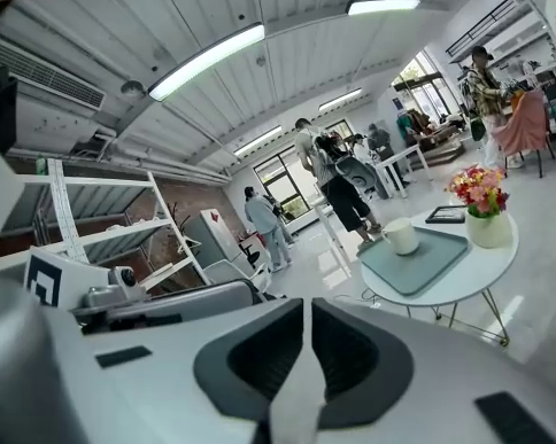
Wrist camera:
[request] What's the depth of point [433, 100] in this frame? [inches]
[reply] That's 120.6 in.
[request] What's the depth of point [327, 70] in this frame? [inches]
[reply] That's 99.7 in.
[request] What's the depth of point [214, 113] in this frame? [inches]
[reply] That's 97.7 in.
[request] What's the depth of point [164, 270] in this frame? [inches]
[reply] That's 49.8 in.
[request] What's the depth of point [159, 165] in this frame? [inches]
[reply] That's 92.6 in.
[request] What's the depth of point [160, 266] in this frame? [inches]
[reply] That's 76.8 in.
